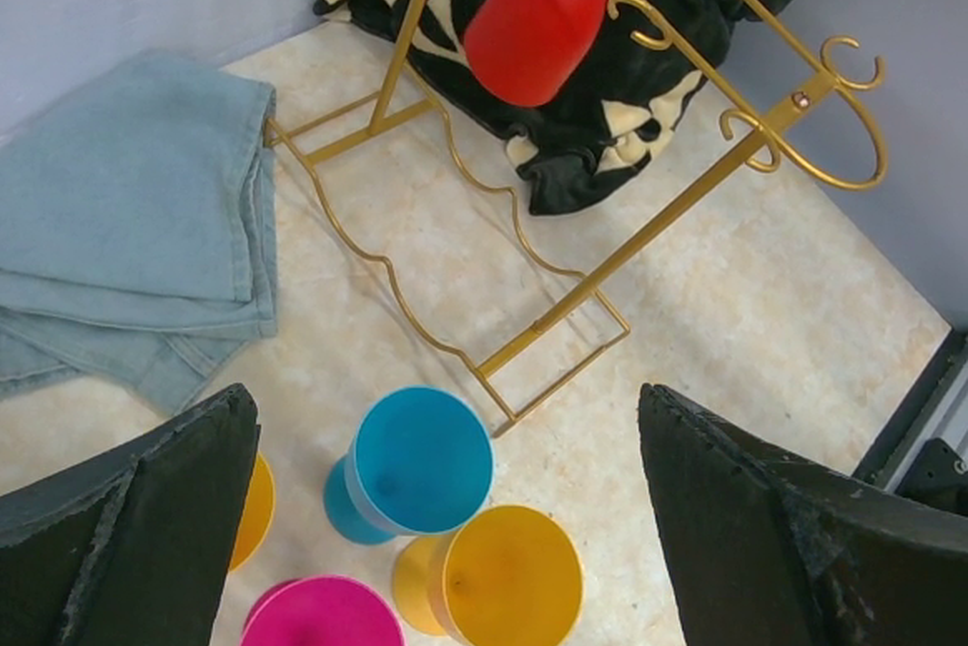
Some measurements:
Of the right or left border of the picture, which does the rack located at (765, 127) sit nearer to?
right
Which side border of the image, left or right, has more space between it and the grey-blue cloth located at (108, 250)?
right
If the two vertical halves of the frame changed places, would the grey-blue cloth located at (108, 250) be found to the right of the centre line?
yes
